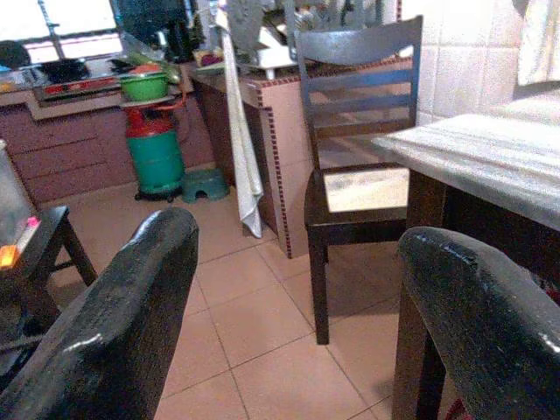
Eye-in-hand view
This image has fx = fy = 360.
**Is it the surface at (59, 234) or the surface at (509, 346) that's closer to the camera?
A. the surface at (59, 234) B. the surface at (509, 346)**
B.

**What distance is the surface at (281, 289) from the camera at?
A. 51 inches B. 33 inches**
A.

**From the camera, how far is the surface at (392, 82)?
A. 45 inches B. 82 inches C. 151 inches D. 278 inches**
A.

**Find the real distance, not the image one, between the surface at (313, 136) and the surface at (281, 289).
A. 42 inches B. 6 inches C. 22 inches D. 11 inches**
C.

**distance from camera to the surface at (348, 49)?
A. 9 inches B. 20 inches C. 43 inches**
C.

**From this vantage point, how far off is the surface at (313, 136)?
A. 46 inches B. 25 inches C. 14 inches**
A.

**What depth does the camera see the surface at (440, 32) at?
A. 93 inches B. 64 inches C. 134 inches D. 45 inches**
D.

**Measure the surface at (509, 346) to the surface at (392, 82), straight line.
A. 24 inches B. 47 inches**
B.

